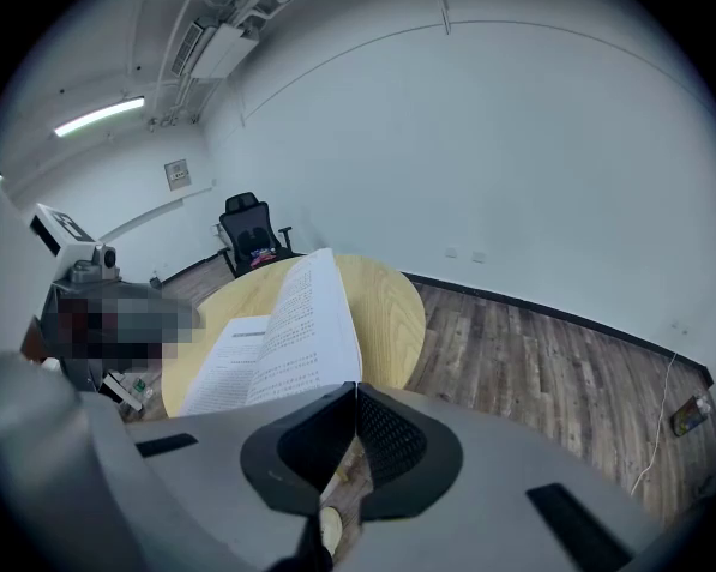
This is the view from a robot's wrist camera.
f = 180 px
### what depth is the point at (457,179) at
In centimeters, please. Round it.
112

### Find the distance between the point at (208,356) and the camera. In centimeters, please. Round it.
25

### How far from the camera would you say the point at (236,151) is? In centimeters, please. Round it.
218

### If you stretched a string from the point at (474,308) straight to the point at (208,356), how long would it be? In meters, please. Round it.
1.62

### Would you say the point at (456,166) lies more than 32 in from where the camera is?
yep

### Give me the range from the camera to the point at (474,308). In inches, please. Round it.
52

